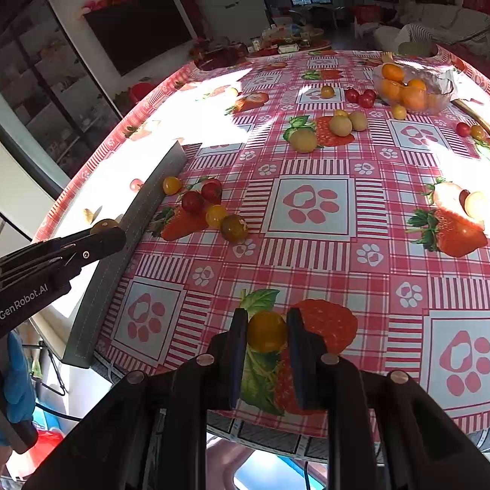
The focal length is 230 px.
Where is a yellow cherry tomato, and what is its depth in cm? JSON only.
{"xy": [267, 331], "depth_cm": 10.3}
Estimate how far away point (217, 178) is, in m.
0.24
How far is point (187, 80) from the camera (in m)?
0.52
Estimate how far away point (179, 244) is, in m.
0.21
